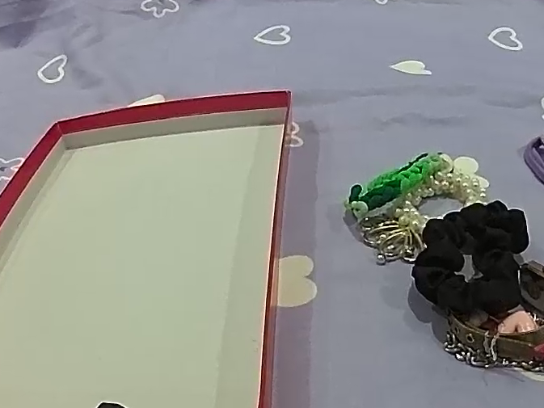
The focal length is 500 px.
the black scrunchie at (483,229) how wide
5.1 centimeters
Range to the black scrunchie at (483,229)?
25.9 centimeters
